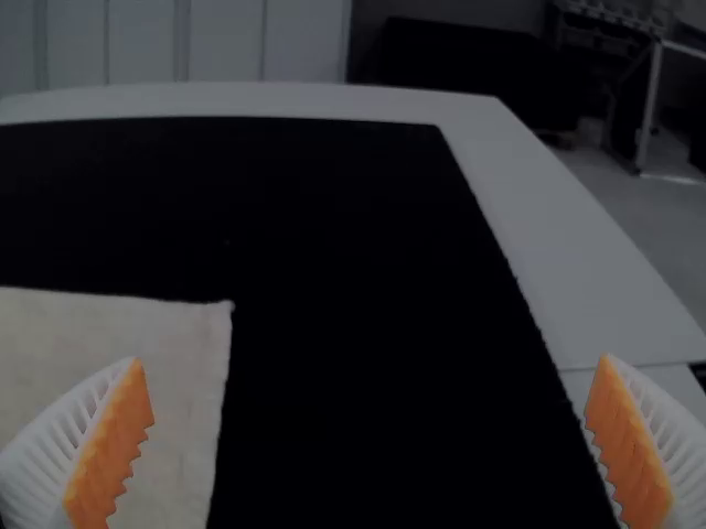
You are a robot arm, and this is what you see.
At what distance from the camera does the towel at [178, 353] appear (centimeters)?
39.5 cm

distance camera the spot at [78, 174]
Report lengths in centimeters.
64.2 cm

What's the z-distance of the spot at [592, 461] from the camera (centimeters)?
34.4 cm

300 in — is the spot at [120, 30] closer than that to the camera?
Yep

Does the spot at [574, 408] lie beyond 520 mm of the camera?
Nope

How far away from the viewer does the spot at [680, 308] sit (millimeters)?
539 mm

